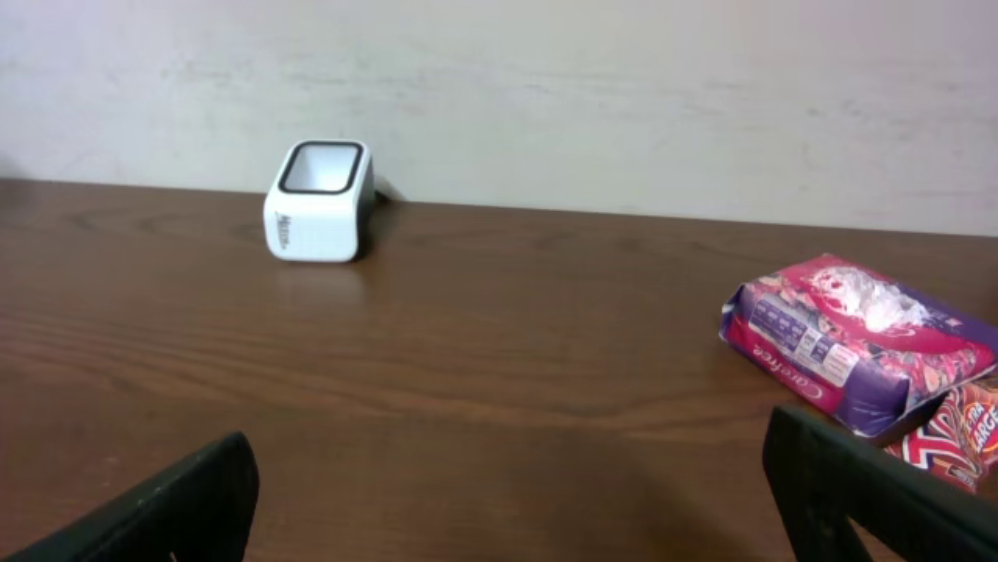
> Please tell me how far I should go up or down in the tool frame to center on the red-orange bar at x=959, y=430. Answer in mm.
Move the gripper 119 mm down.
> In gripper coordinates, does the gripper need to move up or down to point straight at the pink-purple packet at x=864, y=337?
Move the gripper down.
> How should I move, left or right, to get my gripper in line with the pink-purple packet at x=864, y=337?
Easy: right.
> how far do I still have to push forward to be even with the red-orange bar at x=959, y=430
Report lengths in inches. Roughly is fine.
6 in along the approach axis.
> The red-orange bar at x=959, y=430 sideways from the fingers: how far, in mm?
About 255 mm right.
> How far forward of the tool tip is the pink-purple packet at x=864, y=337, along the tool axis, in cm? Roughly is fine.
20 cm forward.
